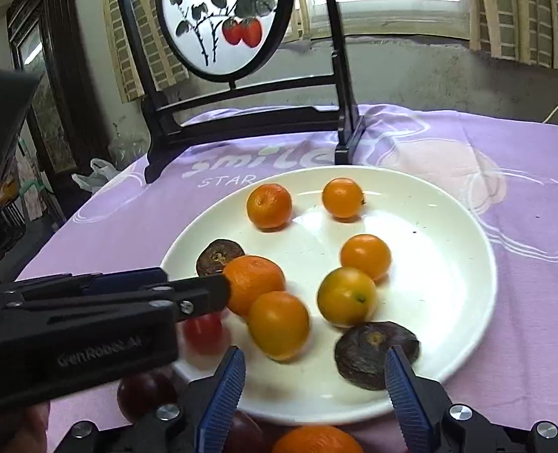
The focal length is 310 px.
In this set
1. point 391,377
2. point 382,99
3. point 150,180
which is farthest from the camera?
point 382,99

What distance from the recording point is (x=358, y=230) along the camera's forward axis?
268 mm

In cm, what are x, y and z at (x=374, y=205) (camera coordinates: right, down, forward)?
(9.0, -2.2, 28.6)

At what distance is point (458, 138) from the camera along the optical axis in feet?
1.18

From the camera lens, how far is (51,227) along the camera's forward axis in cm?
160.1

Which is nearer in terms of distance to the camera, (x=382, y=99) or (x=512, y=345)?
(x=512, y=345)

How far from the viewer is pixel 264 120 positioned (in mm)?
461

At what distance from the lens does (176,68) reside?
102.9cm

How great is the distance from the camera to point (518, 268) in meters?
0.19

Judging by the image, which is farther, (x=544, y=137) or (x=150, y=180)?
(x=150, y=180)

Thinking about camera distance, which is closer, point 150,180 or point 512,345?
point 512,345

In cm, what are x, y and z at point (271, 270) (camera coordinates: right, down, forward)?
(-0.5, 2.8, 20.0)

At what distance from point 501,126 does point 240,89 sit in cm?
40.2

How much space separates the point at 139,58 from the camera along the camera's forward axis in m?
0.45

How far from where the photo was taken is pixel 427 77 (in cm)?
83.1

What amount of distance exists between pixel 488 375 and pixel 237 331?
0.17 m

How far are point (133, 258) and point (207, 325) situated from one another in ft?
0.64

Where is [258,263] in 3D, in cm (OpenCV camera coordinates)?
(-1.4, 2.4, 20.2)

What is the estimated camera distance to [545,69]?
0.60m

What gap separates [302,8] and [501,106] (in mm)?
716

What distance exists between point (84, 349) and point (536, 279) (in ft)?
0.89

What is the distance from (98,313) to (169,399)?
0.12m

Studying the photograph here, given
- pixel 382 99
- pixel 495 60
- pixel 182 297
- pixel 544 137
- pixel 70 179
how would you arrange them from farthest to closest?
pixel 70 179 > pixel 382 99 > pixel 495 60 > pixel 544 137 > pixel 182 297
